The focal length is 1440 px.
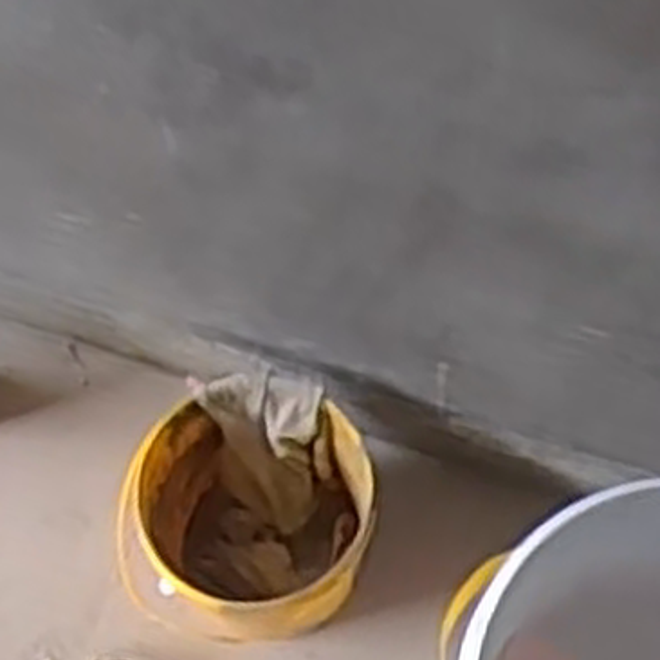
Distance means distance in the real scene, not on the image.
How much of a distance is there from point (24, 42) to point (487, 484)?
58.5cm

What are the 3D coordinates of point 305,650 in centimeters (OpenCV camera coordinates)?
(-2.1, 27.7, 125.5)

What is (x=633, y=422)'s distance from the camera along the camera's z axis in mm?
1125

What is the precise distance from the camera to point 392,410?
1212 mm

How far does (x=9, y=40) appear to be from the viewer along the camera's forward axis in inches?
35.00

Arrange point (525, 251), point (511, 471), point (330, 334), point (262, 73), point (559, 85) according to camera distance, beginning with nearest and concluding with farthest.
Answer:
point (559, 85) < point (262, 73) < point (525, 251) < point (330, 334) < point (511, 471)

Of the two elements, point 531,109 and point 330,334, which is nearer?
point 531,109

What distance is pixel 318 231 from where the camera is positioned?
97.7 centimetres

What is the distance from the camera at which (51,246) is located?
120.1 cm

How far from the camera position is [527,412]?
1172mm

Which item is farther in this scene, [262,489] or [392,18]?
[262,489]

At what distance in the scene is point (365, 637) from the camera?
125.6 cm

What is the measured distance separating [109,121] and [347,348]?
0.307 meters

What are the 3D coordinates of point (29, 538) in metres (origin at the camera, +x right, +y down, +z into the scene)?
(-0.266, 0.184, 1.294)

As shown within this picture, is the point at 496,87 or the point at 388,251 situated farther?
the point at 388,251

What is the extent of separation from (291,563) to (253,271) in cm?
31.4

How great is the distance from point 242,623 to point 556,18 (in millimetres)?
605

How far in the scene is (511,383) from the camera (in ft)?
3.665

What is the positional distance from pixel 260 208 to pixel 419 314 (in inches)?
5.89

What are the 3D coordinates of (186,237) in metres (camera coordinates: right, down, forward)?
(-0.105, -0.069, 1.064)

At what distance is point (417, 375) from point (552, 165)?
0.389 m

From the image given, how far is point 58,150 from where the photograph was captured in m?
1.021

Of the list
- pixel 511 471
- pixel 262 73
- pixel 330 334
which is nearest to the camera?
pixel 262 73
